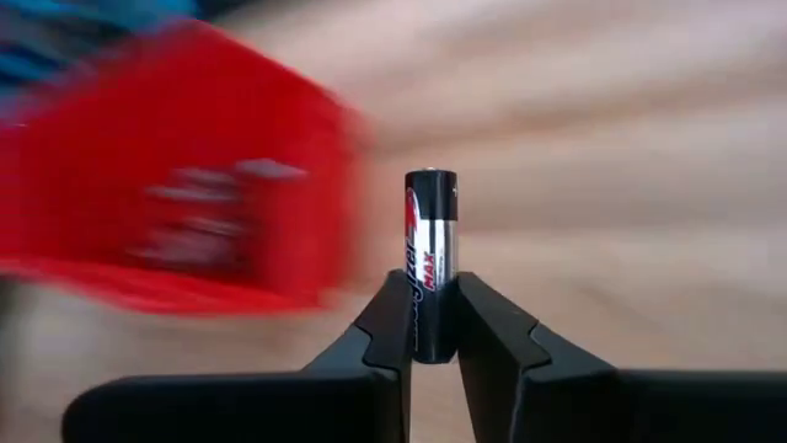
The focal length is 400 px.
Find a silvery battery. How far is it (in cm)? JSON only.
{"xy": [431, 183], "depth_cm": 9.3}
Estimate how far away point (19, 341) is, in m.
0.40
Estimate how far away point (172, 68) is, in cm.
17.7
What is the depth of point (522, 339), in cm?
6.9
